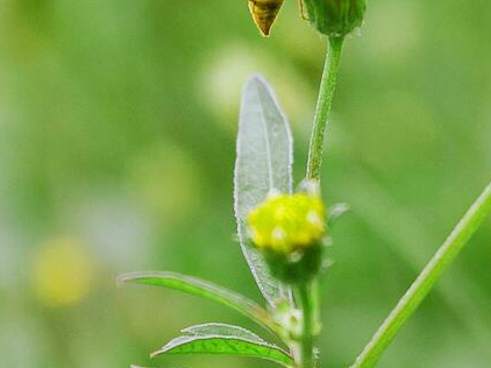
what is distance of the green leaf located at x=261, y=171 to the camera

0.143 metres

how long the green leaf located at x=261, y=171 is?

0.018 metres

How wide is the green leaf located at x=261, y=171, so I know how far to open the claw?

0.004 metres

